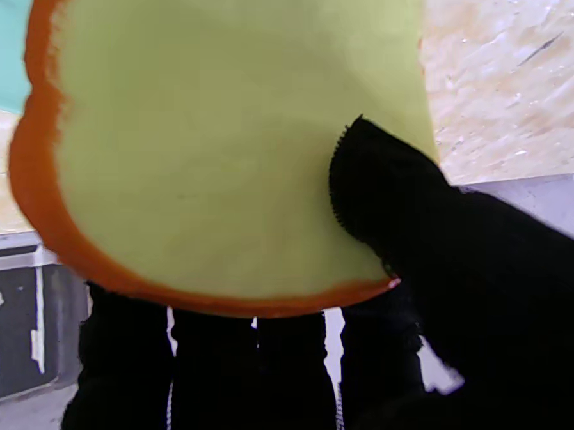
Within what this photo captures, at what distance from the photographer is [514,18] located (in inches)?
8.73

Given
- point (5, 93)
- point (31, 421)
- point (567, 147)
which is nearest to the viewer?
point (5, 93)

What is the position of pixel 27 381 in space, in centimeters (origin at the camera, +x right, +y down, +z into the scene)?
(-18.4, 11.9, 25.6)

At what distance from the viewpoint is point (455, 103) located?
0.301 metres

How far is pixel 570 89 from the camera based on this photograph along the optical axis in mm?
336

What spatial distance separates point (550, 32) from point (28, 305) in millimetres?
441

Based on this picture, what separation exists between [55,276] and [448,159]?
42.4cm

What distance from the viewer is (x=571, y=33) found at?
252 mm

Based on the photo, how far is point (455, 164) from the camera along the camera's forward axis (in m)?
0.448

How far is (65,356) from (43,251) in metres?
0.086

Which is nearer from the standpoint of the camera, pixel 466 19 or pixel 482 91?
pixel 466 19

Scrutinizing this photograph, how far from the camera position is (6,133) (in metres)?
0.199

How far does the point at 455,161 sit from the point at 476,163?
5.1 cm

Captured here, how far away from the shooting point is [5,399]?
0.247 metres

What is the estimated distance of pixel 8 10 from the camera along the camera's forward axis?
0.128 metres

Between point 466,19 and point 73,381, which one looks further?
point 73,381

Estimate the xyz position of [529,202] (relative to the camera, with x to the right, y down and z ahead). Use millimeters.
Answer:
(457, -24, 628)
